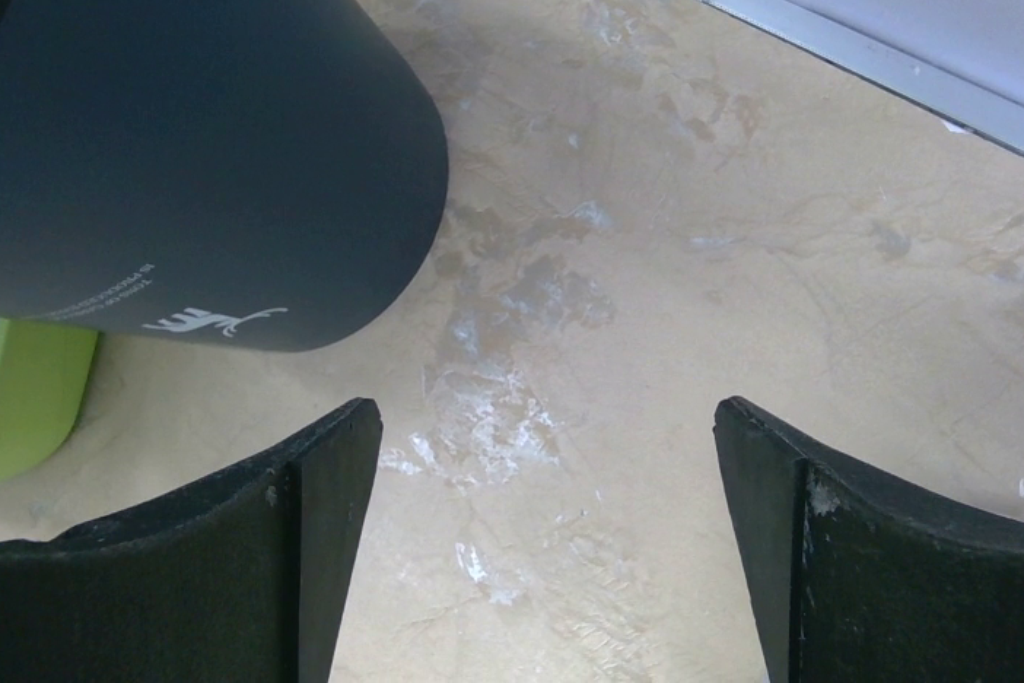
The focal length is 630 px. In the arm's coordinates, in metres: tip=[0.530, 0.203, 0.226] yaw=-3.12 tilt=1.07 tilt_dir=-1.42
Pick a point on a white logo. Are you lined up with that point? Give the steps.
White logo: at (191, 318)
Going straight down, the gripper lands at: (636, 428)
Gap right in the image ≈ -0.188 m
Gap up in the image ≈ 0.048 m
Image right, in the arm's axes = (cos(yaw), sin(yaw)) = (cos(-3.12), sin(-3.12)) = (-1.000, -0.022)
Image up, in the arm's axes = (-sin(yaw), cos(yaw)) = (0.022, -1.000)
Move = gap right · image right + gap up · image up = -0.188 · (-1.000, -0.022) + 0.048 · (0.022, -1.000) = (0.189, -0.044) m
Target = tip + move = (0.530, 0.203) + (0.189, -0.044) = (0.719, 0.159) m
Length of the move = √(0.189² + (-0.044)²) = 0.194 m
Lined up (within 0.02 m)? 0.194 ≥ 0.02, so no
